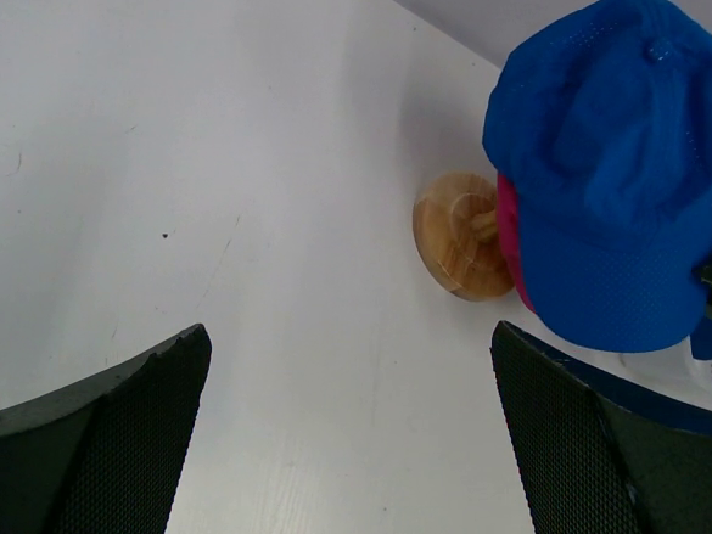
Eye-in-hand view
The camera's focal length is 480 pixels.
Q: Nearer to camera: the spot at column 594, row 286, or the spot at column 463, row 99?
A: The spot at column 594, row 286.
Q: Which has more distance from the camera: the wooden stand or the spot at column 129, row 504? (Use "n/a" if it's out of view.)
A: The wooden stand.
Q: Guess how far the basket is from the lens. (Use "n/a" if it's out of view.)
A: n/a
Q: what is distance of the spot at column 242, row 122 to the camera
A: 18 in.
